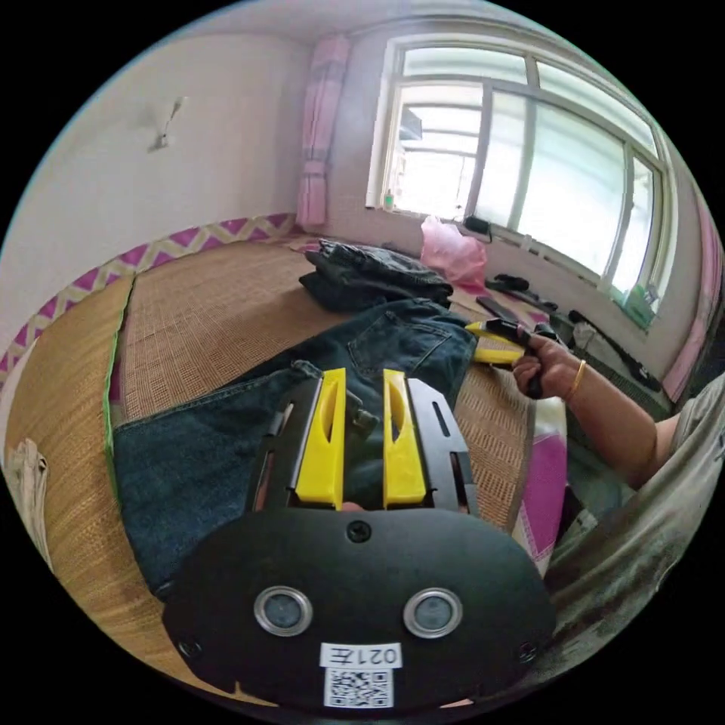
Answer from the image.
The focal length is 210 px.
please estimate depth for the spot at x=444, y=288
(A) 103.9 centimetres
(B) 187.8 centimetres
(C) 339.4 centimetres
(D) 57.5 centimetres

A

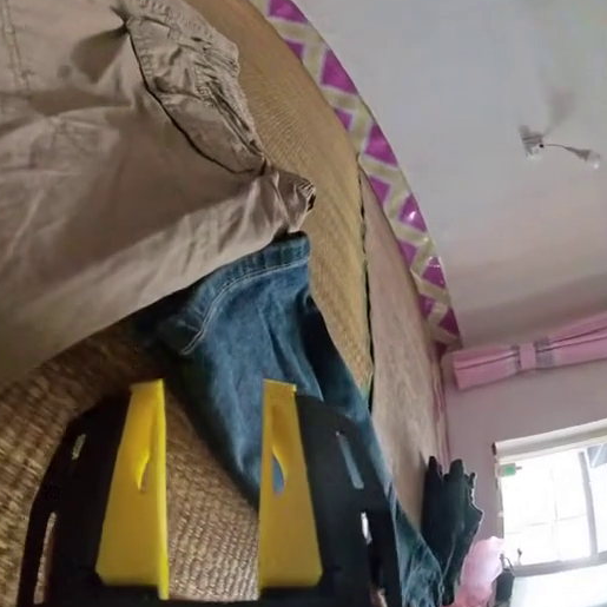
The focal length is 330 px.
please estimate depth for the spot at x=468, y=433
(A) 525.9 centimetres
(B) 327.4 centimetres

B

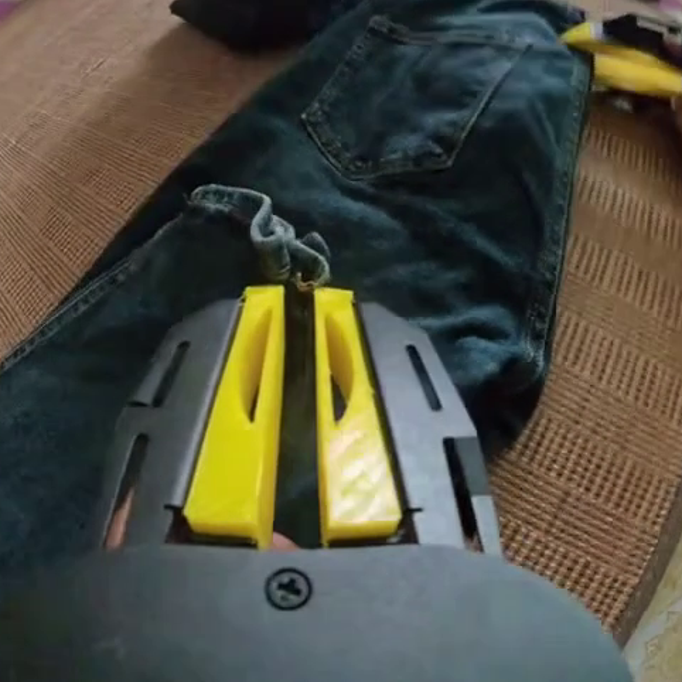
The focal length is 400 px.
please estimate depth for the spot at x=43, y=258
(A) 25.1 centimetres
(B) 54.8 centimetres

B

